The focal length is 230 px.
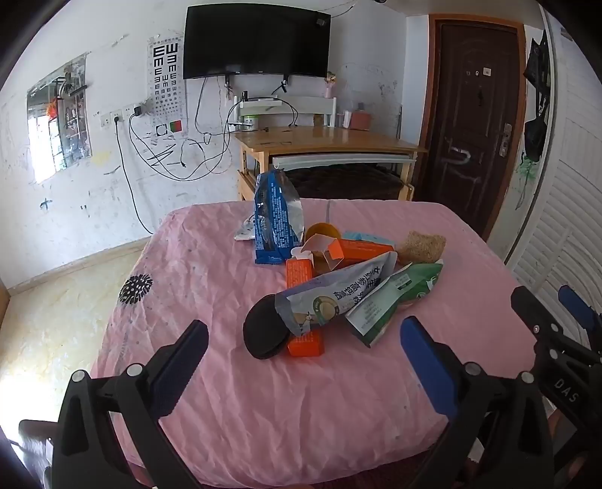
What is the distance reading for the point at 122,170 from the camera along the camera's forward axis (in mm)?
1125

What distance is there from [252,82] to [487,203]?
1.94 meters

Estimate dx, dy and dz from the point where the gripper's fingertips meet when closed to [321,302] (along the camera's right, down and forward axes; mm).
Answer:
(16, 2, 49)

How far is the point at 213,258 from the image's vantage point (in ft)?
0.90

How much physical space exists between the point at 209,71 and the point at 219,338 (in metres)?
1.54

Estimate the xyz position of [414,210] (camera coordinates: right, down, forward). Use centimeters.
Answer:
(22.4, -9.0, 41.6)

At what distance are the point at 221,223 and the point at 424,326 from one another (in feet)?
1.02

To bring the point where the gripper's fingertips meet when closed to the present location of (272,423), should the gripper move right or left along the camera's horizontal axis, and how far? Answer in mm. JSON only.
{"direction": "left", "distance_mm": 21}

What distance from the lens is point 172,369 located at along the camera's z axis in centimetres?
6.9

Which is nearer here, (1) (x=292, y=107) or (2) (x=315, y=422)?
(2) (x=315, y=422)

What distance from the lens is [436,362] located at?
6.9cm

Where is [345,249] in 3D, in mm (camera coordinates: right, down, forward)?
(43, -7, 223)

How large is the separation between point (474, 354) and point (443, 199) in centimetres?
201.8

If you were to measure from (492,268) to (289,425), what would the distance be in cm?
37.2

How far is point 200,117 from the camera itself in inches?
47.01

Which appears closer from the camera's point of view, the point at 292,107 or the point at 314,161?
the point at 314,161

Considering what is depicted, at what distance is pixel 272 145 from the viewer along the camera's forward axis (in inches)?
36.05

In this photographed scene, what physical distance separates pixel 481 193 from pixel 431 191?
0.53 m

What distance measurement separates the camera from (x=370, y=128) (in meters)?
1.75

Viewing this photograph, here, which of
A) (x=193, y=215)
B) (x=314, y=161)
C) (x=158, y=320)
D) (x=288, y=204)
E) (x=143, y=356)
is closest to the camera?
(x=143, y=356)

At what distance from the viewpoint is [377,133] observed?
156.1 centimetres

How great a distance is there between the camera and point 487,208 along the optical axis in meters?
1.36

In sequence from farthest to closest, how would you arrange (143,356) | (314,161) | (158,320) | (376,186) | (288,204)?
(376,186) > (314,161) > (288,204) > (158,320) > (143,356)

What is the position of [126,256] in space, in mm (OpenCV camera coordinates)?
(-1371, 2, 1420)

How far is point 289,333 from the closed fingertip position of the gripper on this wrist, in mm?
52

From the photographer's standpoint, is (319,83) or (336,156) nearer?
(336,156)

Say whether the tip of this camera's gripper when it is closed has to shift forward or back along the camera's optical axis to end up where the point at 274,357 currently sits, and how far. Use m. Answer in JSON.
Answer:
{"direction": "forward", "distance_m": 0.049}
